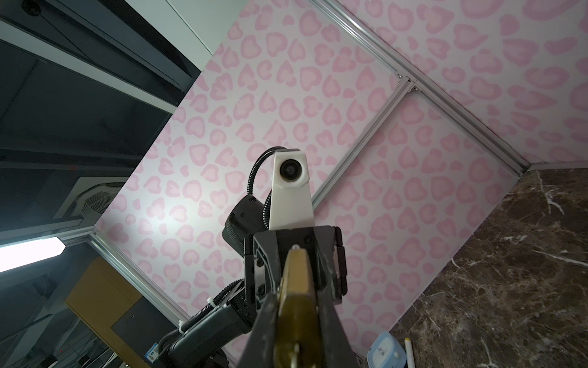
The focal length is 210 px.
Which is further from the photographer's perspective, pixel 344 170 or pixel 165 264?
pixel 165 264

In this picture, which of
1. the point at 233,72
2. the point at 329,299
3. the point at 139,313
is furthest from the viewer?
the point at 139,313

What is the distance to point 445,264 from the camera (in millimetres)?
641

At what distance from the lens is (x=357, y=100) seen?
2.190 feet

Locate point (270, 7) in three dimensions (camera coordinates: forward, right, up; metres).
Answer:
(0.687, -0.076, 0.536)

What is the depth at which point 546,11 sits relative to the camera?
1.099ft

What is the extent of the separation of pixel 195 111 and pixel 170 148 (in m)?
0.15

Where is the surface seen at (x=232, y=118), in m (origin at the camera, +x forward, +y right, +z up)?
(0.711, -0.206, 0.204)

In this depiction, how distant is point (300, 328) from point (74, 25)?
8.684ft

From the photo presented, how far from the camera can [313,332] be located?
67mm

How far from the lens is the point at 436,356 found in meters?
0.45

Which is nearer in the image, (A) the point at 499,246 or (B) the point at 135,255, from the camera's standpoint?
(A) the point at 499,246

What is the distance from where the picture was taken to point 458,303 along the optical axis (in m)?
0.49

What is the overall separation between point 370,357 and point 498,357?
27.8cm

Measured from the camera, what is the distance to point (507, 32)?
39.3cm

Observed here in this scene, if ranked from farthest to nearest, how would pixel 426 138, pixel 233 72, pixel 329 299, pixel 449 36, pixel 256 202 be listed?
pixel 233 72
pixel 426 138
pixel 449 36
pixel 256 202
pixel 329 299

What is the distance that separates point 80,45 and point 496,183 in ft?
9.32

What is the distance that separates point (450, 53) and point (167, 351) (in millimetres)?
830

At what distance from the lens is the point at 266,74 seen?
0.70 meters

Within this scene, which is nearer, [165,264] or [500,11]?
[500,11]

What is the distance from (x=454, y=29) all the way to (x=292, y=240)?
0.56 metres

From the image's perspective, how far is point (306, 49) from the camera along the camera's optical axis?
2.232ft

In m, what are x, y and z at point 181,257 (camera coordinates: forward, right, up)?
(0.735, -0.391, -0.236)
